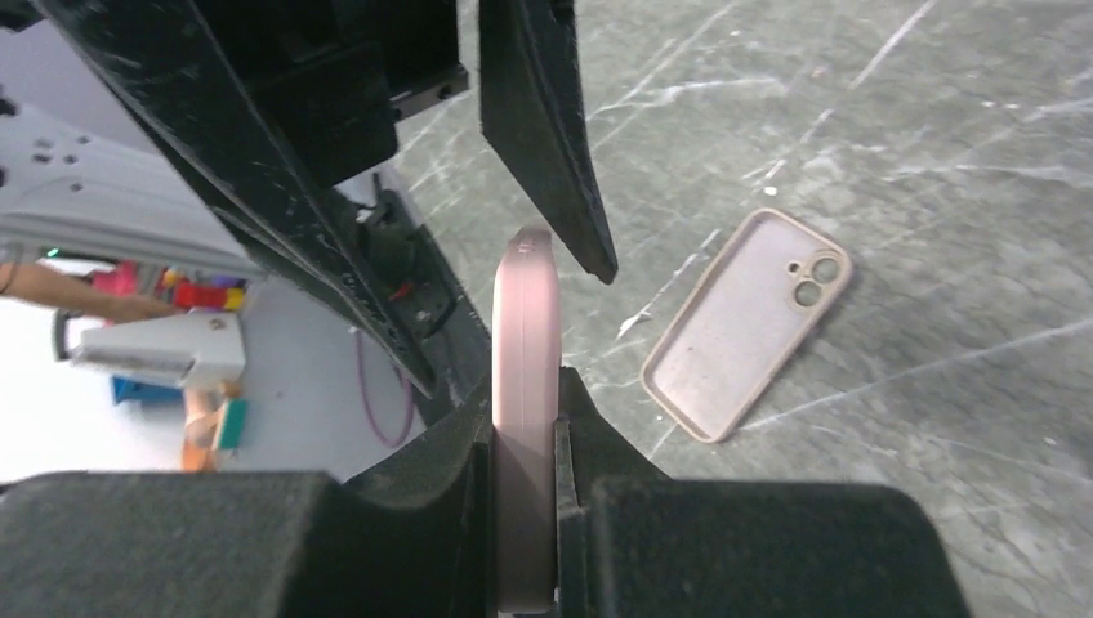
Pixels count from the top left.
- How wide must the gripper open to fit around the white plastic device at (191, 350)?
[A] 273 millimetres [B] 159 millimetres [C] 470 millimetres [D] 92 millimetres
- D
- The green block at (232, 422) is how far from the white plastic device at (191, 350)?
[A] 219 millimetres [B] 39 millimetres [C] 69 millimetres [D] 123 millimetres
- D
